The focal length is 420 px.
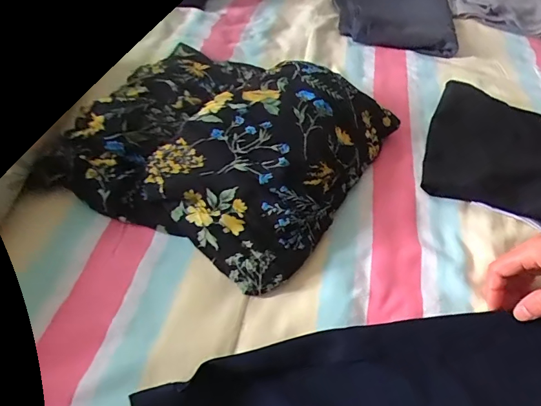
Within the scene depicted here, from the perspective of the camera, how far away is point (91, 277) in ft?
1.327

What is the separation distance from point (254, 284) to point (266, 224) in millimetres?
61

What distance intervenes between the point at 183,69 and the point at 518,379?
21.24 inches

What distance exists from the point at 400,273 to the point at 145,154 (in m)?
0.316

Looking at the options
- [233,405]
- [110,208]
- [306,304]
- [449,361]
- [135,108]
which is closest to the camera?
[233,405]

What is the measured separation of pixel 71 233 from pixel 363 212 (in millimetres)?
326

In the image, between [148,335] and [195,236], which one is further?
[195,236]

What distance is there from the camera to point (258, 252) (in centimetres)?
42.0

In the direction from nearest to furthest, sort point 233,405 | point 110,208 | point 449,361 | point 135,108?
1. point 233,405
2. point 449,361
3. point 110,208
4. point 135,108

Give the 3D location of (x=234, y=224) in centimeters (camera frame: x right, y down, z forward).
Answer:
(-3.6, 2.2, 42.1)

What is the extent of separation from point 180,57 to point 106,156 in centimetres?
24.1

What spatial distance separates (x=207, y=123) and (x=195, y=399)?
0.939ft

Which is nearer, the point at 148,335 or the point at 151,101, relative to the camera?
the point at 148,335

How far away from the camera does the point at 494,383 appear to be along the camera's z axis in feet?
1.156

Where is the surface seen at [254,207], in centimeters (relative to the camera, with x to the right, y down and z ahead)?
(-1.7, 0.4, 43.2)

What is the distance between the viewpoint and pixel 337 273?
1.424ft

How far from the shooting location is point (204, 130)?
47.4 cm

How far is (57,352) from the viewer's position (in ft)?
1.239

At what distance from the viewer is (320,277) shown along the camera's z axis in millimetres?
430

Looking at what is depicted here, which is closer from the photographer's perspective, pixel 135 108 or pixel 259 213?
pixel 259 213

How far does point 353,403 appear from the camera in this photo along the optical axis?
33.8 cm

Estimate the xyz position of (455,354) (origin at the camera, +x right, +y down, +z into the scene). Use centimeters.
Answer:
(16.3, 13.3, 37.3)

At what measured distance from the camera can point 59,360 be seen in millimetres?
373
